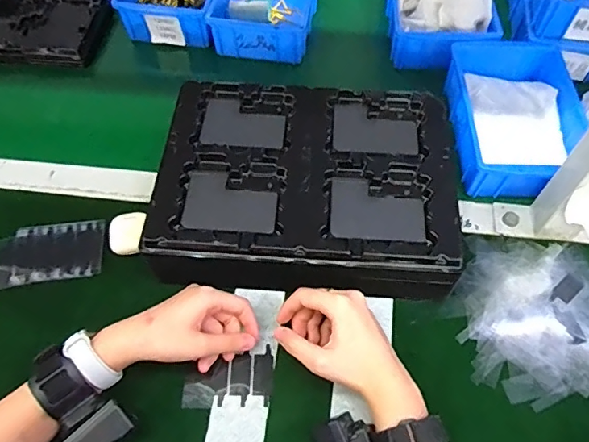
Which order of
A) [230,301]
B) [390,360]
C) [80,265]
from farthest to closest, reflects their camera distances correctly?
[80,265] → [230,301] → [390,360]

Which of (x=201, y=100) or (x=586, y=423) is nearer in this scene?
(x=586, y=423)

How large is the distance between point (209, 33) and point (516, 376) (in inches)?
22.03

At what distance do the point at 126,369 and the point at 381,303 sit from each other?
0.252 meters

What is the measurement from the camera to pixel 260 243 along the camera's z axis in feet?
1.485

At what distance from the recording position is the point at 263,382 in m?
0.458

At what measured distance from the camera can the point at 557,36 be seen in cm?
60.6

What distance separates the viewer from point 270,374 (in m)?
0.461

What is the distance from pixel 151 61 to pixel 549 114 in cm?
54.4

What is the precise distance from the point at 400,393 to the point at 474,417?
0.293 ft

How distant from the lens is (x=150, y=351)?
0.423 metres

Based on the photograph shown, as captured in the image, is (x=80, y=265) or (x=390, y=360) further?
(x=80, y=265)

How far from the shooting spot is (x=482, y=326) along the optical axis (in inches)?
19.01

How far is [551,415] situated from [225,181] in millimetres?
375

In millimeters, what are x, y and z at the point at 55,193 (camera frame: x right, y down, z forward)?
(-281, -32, 569)

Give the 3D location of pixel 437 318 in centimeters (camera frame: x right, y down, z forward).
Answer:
(14.4, 9.8, 49.0)

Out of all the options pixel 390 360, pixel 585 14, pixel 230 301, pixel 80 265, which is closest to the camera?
pixel 390 360

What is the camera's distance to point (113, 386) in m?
0.433

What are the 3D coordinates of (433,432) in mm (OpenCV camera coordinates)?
(113, 171, 393)

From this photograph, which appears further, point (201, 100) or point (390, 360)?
point (201, 100)

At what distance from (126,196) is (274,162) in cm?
19.1

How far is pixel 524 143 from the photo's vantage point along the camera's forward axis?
23.13 inches

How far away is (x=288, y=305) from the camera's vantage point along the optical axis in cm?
44.9
